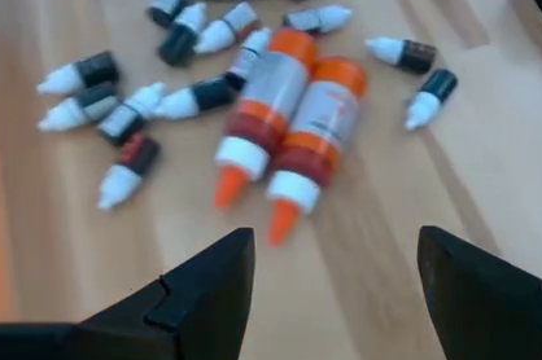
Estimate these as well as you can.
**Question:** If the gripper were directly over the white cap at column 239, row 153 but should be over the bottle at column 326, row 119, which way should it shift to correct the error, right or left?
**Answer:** Right

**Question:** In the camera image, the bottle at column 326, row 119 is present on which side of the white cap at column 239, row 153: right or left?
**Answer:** Right

